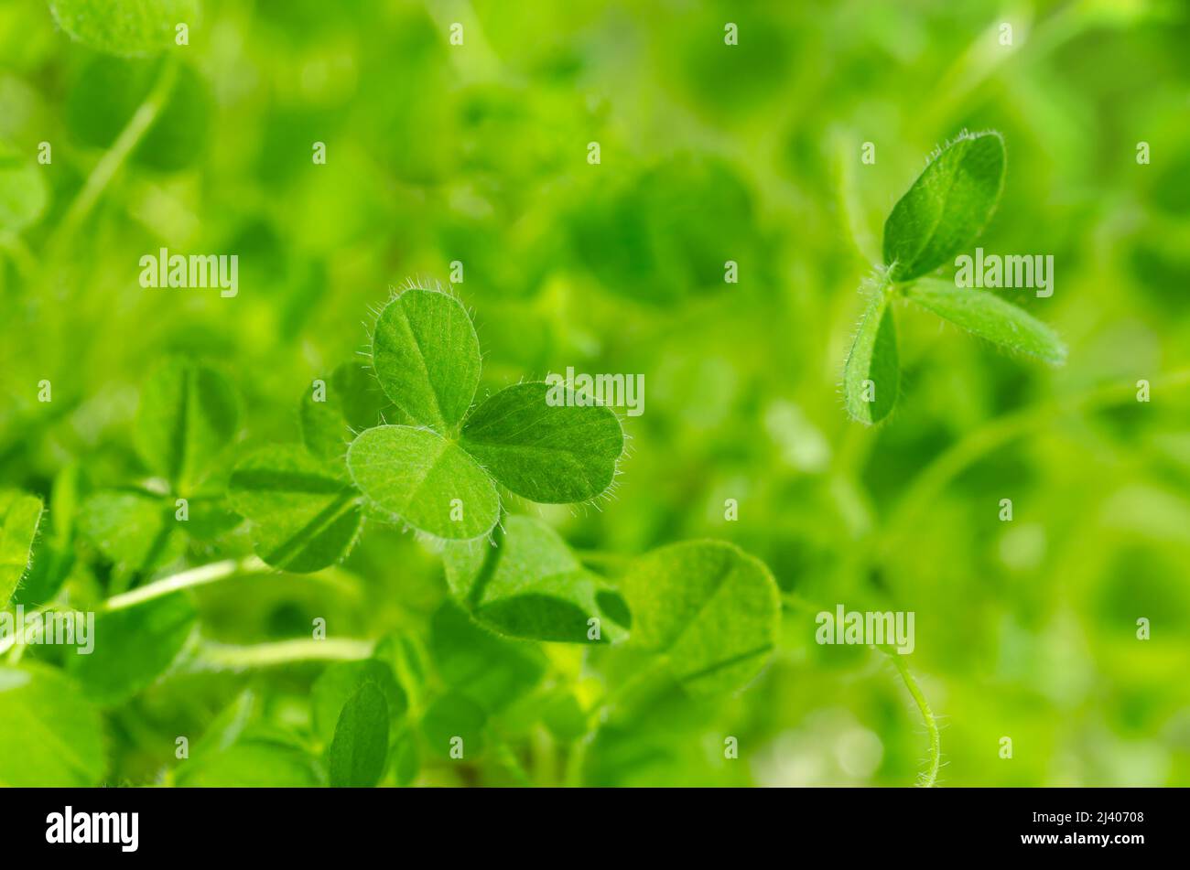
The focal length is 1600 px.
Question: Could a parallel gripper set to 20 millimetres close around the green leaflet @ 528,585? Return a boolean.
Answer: true

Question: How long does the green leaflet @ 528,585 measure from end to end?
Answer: 12 millimetres

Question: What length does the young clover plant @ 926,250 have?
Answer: 20 millimetres

